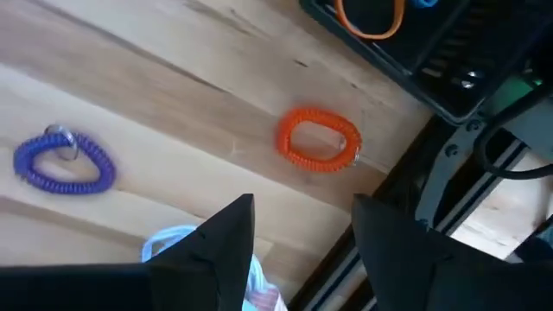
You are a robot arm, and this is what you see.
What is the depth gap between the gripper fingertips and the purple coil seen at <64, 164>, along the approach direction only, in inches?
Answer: 2.9 inches
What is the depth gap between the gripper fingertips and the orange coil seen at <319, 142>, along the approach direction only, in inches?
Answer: 4.0 inches
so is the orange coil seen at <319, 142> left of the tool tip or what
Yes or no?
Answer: no
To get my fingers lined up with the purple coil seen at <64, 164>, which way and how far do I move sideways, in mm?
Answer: left 156 millimetres
